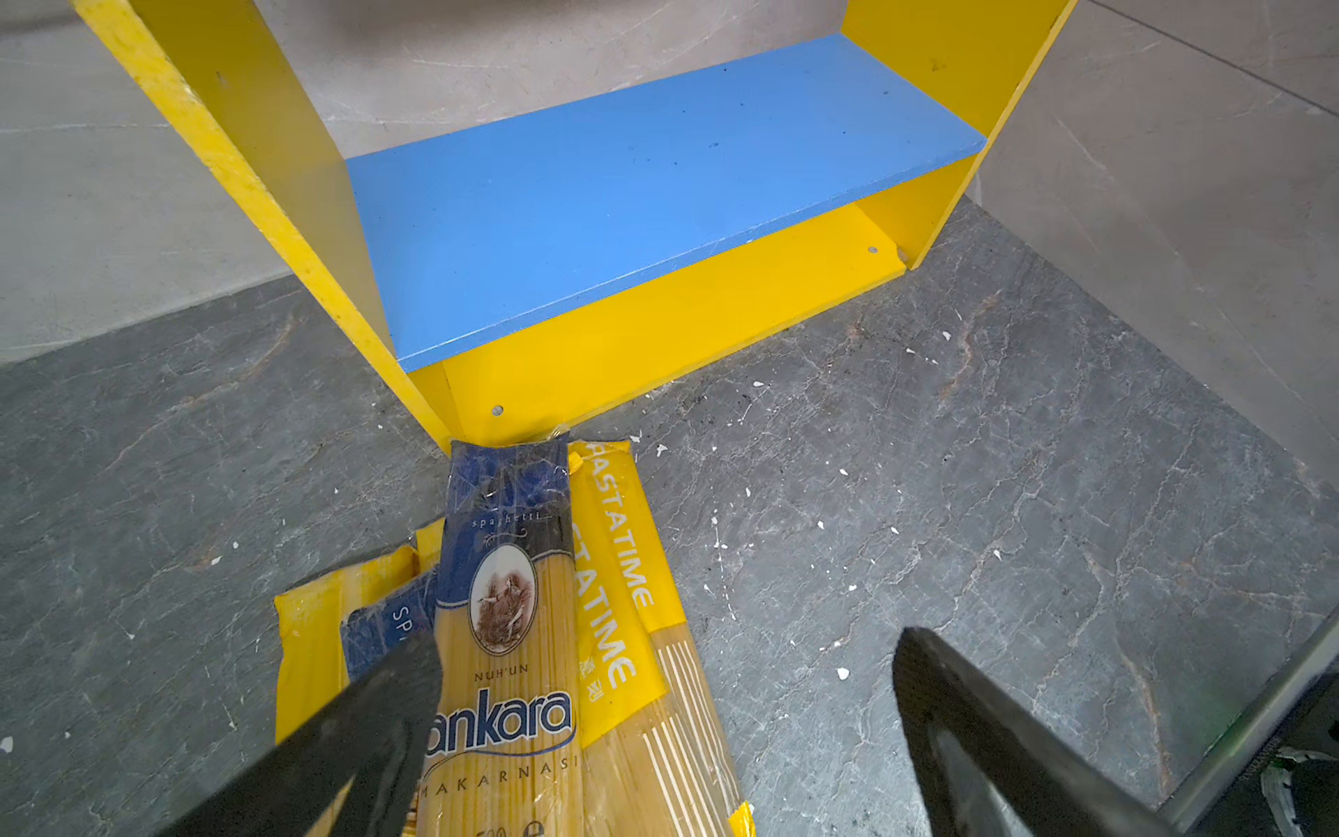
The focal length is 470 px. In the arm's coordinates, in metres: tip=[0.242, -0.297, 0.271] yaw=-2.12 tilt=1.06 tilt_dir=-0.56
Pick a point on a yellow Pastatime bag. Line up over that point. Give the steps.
Yellow Pastatime bag: pixel (607, 489)
Where the gripper would land: (658, 713)
Gap right in the picture ~ -0.039 m
Gap up in the picture ~ 0.135 m
Picture right, in the arm's axes = (cos(yaw), sin(yaw)) = (cos(-2.12), sin(-2.12)) = (-0.522, -0.853)
Picture up, in the arm's axes = (-sin(yaw), cos(yaw)) = (0.853, -0.522)
Move = gap right * picture right + gap up * picture up = -0.039 * (-0.522, -0.853) + 0.135 * (0.853, -0.522) = (0.136, -0.037) m
Goal = tip + move = (0.242, -0.297) + (0.136, -0.037) = (0.378, -0.334) m
Distance to move = sqrt(0.136**2 + (-0.037)**2) = 0.141 m
Already lined up (within 0.02 m)? 0.141 >= 0.02, so no
